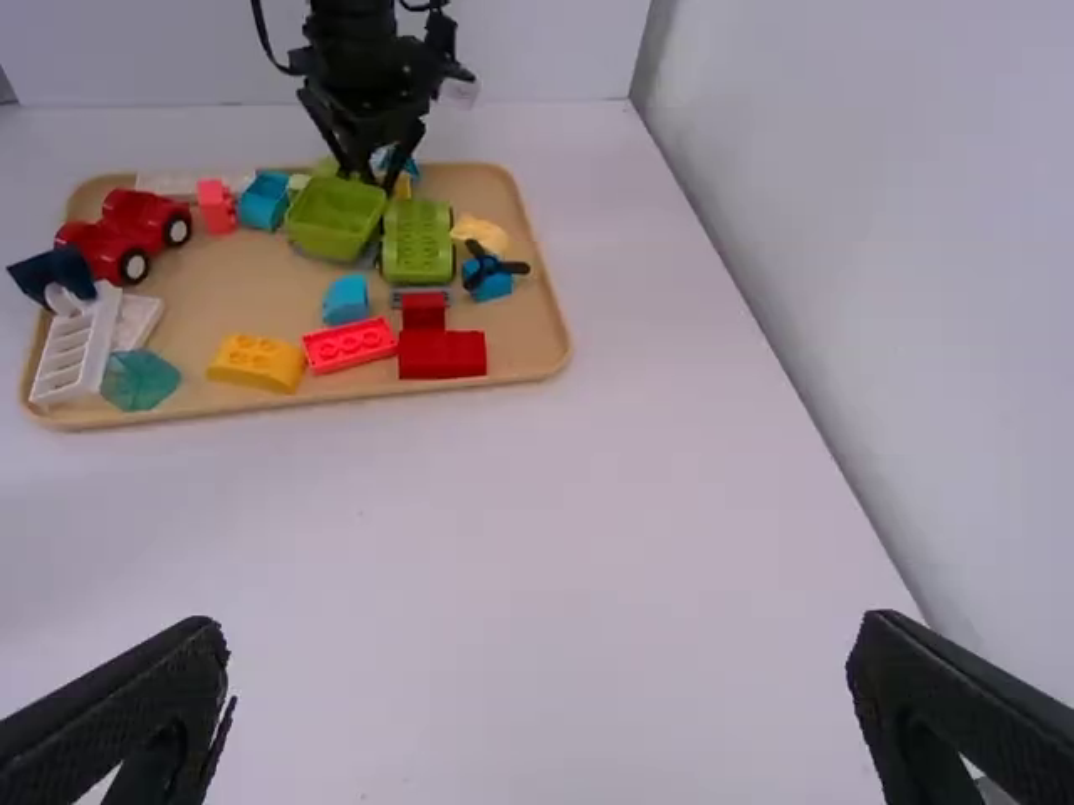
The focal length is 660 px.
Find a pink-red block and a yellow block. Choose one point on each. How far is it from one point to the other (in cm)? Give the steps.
Pink-red block: at (338, 347), depth ≈ 48.1 cm
Yellow block: at (271, 364), depth ≈ 45.4 cm
Offset in the image plane ≈ 4.1 cm
Depth offset = 48.1 - 45.4 = 2.7 cm
Straight-line distance = √(offset in the image plane² + depth offset²) = √(4.1² + 2.7²) = 4.9 cm
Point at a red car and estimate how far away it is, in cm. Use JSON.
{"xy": [140, 225], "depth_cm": 50.7}
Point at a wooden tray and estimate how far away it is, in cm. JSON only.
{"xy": [244, 280], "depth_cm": 52.2}
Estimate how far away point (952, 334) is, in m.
0.420
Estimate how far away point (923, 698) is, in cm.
7.8
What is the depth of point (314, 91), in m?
0.490
